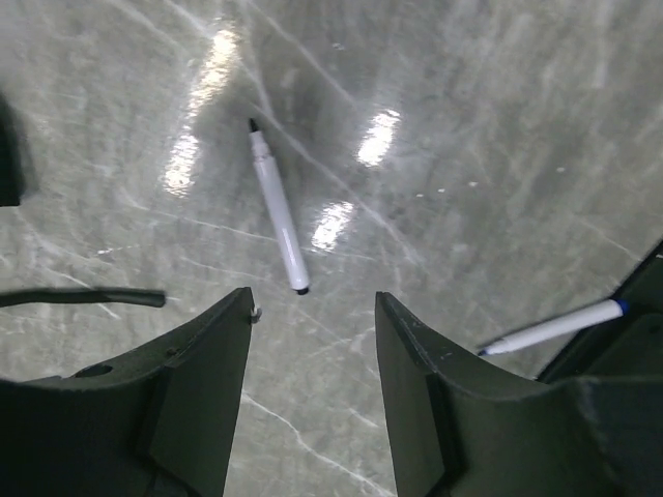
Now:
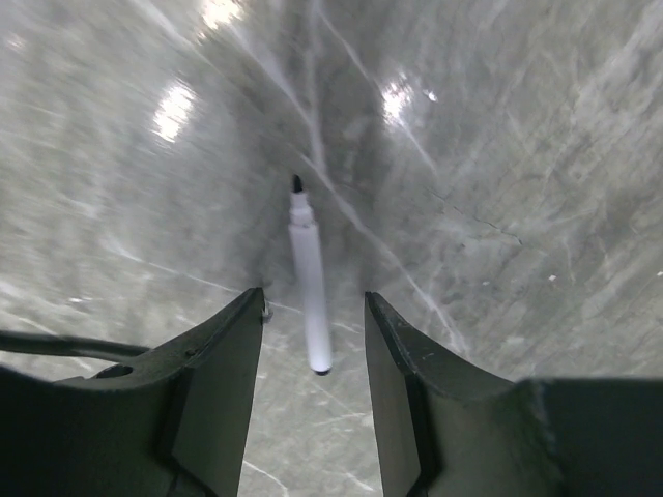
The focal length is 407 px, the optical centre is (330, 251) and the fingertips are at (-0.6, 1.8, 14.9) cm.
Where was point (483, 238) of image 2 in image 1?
[406, 155]
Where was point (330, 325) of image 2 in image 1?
[303, 250]
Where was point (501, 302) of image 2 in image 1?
[438, 212]
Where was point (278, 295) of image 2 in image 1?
[256, 227]
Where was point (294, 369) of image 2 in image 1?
[282, 298]
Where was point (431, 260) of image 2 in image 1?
[370, 179]
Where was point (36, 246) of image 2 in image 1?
[70, 207]
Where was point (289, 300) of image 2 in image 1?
[265, 231]
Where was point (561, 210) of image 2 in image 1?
[461, 123]
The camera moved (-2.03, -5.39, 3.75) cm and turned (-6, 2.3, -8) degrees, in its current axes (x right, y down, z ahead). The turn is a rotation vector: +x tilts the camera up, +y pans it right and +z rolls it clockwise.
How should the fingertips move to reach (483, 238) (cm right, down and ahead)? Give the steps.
Same point in image 1: (406, 155)
Lens distortion: small
With the camera's turn undone = (406, 155) rotated by (6, -2.3, 8) degrees = (407, 121)
Parallax in y = 121 - 238 = -117 px
Pixels from centre = 121 - 251 = -130 px
Depth = (focal length * move down - pixels from centre * move ahead) / parallax = (407 * (-5.39) - (-130) * 3.75) / (-117) = (-2193.73 - (-487.5)) / (-117) = -1706.23 / (-117) = 14.6 cm
Right of the camera = (x - centre x) * depth / focal length = (483 - 330) * 14.6 / 407 = 5.5 cm
Down from the camera = (y - centre y) * depth / focal length = (238 - 251) * 14.6 / 407 = -0.5 cm
From the fingertips = (right, down, depth) - fingertips = (5.5, -0.5, 14.6) - (-0.6, 1.8, 14.9) = (6.1, -2.3, -0.3) cm
Between the fingers? no
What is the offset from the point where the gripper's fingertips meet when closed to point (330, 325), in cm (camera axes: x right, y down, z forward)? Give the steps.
Same point in image 1: (303, 250)
Lens distortion: small
With the camera's turn undone = (303, 250) rotated by (6, -2.3, 8) degrees = (290, 202)
Parallax in y = 202 - 325 = -123 px
Pixels from centre = 202 - 251 = -49 px
Depth = (focal length * move down - pixels from centre * move ahead) / parallax = (407 * (-5.39) - (-49) * 3.75) / (-123) = (-2193.73 - (-183.75)) / (-123) = -2009.98 / (-123) = 16.3 cm
Right of the camera = (x - centre x) * depth / focal length = (330 - 330) * 16.3 / 407 = 0.0 cm
Down from the camera = (y - centre y) * depth / focal length = (325 - 251) * 16.3 / 407 = 3.0 cm
From the fingertips = (right, down, depth) - fingertips = (0.0, 3.0, 16.3) - (-0.6, 1.8, 14.9) = (0.6, 1.2, 1.4) cm
Between the fingers? no
